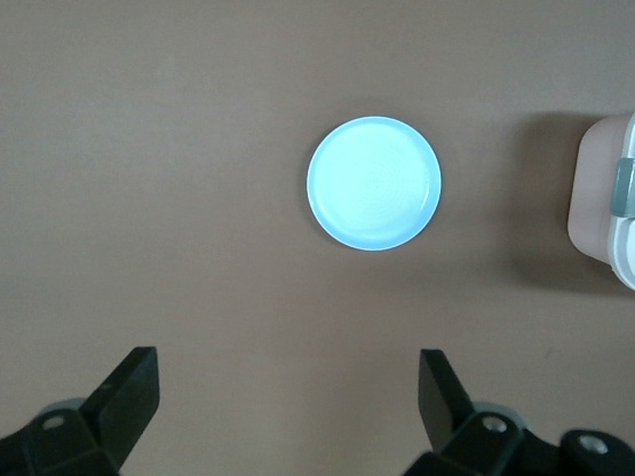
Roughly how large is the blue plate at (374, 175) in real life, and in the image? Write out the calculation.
True span ≈ 18.7 cm
Opposite edges: (307, 183), (441, 183)
Span in the image = 441 - 307 = 134 px
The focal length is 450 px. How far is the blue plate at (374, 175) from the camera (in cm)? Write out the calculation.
Distance from the camera = focal length · true span / span in the image = 450 · 18.7 / 134 = 62.8 cm
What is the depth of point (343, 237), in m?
0.62
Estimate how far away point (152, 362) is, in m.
0.15
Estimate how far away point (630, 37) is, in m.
0.62
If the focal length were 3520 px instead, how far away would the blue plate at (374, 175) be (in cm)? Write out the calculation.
Distance from the camera = focal length · true span / span in the image = 3520 · 18.7 / 134 = 491.2 cm
